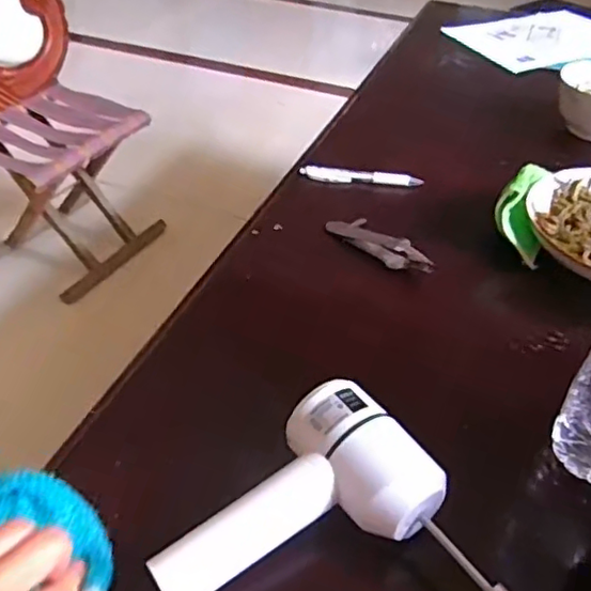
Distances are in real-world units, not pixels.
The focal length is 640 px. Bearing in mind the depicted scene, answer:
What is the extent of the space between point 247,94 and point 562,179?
180.0 centimetres

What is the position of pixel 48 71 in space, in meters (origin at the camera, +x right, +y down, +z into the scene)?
(-0.771, -0.703, 2.093)

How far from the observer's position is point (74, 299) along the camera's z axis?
1.358 meters

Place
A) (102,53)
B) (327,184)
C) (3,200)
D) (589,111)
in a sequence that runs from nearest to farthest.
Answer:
(327,184)
(589,111)
(3,200)
(102,53)

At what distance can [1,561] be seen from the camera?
0.314m

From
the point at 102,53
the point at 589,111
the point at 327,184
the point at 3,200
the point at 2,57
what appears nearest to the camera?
the point at 327,184

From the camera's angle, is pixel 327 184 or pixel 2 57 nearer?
pixel 327 184

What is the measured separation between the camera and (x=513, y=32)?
1.168 metres

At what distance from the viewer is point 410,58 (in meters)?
1.032

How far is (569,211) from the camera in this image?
2.111 feet

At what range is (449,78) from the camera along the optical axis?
3.210 feet

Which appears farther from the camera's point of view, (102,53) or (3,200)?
(102,53)

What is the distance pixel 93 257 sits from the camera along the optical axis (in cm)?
140.0

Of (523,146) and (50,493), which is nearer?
(50,493)

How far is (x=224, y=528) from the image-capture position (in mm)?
357

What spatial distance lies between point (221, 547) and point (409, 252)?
32.6cm

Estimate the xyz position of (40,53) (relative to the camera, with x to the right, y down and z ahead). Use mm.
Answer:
(-779, -739, 2047)

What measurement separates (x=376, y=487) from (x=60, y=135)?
1265mm

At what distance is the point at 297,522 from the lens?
0.365 m

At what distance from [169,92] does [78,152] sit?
3.905ft

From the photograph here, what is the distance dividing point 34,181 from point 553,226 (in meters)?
0.950

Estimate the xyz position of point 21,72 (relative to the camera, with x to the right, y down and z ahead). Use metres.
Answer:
(-0.814, -0.666, 1.996)

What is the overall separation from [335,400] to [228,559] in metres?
0.110
